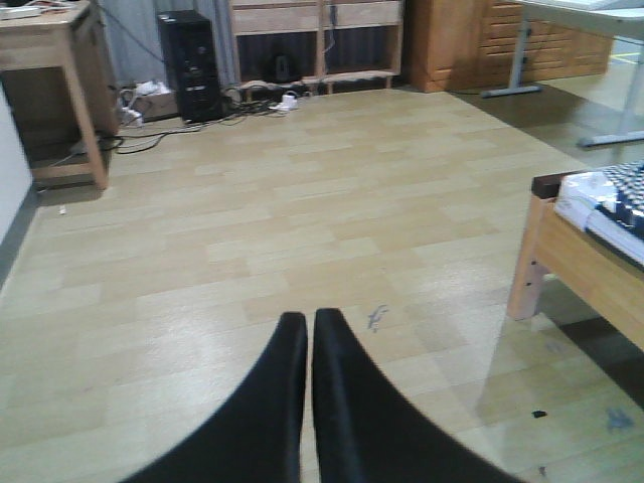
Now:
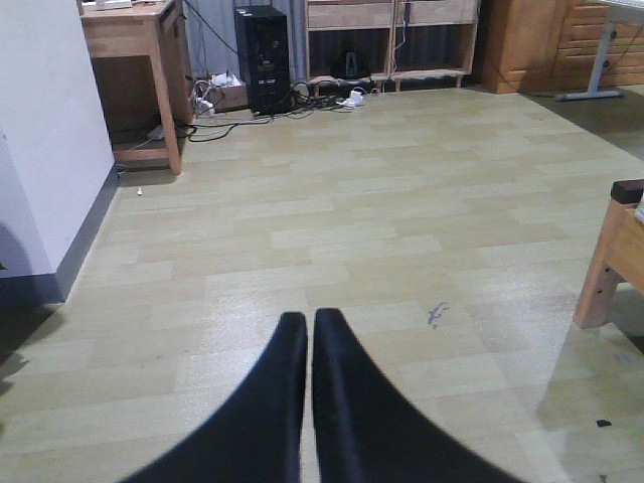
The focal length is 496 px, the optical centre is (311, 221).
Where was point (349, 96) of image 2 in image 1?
[282, 100]
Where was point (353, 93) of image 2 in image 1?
[286, 97]
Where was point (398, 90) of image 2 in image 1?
[331, 92]
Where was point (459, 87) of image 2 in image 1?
[389, 87]
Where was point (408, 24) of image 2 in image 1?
[335, 27]
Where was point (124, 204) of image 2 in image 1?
[45, 225]
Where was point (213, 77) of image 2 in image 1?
[139, 86]
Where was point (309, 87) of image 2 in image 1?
[241, 92]
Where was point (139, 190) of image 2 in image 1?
[62, 209]
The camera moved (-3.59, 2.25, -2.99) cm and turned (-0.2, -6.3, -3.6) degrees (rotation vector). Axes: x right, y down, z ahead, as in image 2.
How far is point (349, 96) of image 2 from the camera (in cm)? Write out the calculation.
Match in image 1: (282, 100)
Lens distortion: small
Corrected for the turn = (282, 100) rotated by (0.2, 6.3, 3.6) degrees = (344, 98)
Disparity in x = 344 - 349 = -5 px, too small to triangulate
Depth by eye ≈ 346.6 cm
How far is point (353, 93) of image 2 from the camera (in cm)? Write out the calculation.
Match in image 1: (286, 97)
Lens distortion: small
Corrected for the turn = (286, 97) rotated by (0.2, 6.3, 3.6) degrees = (348, 95)
Disparity in x = 348 - 353 = -5 px, too small to triangulate
Depth by eye ≈ 331.5 cm
